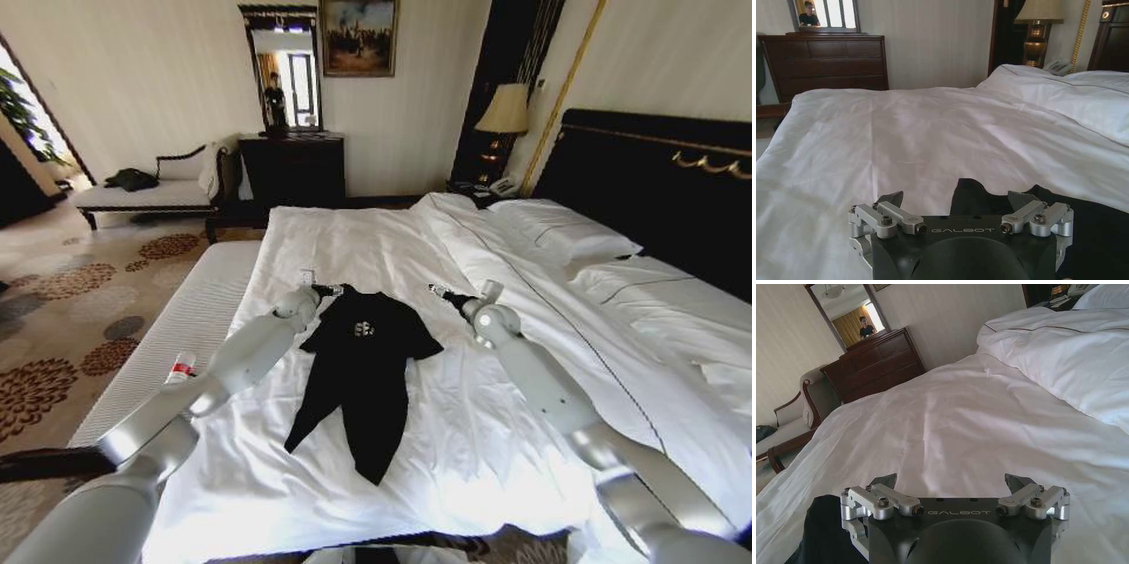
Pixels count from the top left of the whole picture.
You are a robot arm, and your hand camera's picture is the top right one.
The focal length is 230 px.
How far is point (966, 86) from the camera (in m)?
3.50
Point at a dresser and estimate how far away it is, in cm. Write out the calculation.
Position in the image: (822, 62)
Endpoints: (768, 68), (884, 53)
Size in pixels = √((884 − 768)² + (68 − 53)²) = 117 px
Physical size ≈ 113.8 cm
Depth = focal length × physical size ÷ size in pixels = 230 × 113.8 ÷ 117 = 223.7 cm
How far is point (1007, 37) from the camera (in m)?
3.16
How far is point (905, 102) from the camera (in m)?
1.02
